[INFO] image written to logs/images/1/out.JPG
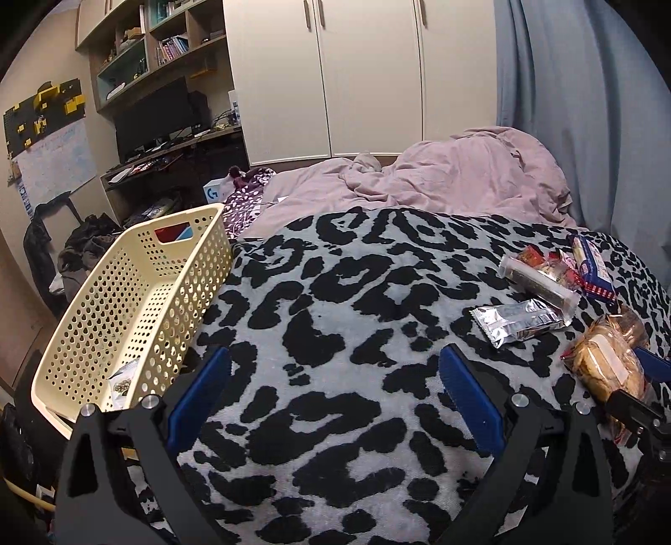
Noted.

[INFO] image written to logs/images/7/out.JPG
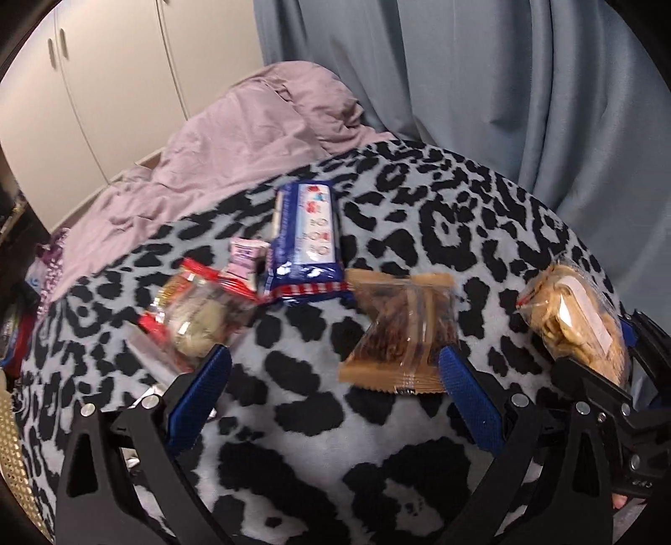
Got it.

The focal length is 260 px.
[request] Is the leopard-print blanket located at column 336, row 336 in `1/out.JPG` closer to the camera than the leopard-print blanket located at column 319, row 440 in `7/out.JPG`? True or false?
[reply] false
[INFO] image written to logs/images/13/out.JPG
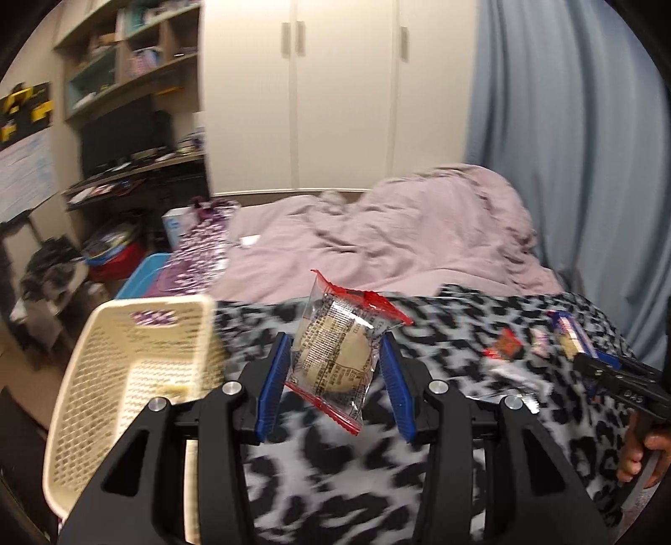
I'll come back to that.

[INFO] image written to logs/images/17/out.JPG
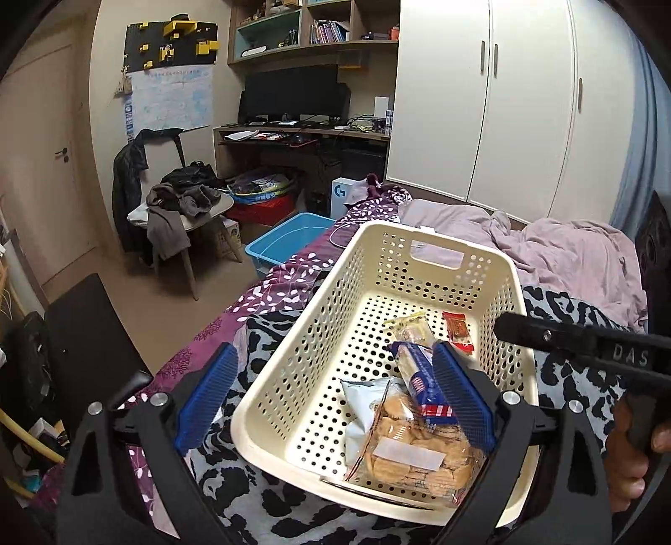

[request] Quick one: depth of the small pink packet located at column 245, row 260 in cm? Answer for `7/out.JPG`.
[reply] approximately 16.9 cm
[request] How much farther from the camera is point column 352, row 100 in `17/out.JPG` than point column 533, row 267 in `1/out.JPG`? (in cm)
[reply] 135.0 cm
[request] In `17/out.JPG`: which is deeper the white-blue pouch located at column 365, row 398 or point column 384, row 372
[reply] point column 384, row 372
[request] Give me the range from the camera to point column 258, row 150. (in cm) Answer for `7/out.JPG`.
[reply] approximately 54.7 cm
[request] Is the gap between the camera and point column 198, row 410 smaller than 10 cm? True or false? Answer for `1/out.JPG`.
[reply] true
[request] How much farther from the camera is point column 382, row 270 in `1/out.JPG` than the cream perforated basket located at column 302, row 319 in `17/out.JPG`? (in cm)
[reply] 5.1 cm
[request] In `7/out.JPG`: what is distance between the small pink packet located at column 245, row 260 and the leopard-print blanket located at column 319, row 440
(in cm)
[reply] approximately 12.2 cm
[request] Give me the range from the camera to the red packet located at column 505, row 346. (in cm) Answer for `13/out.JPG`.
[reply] approximately 26.5 cm
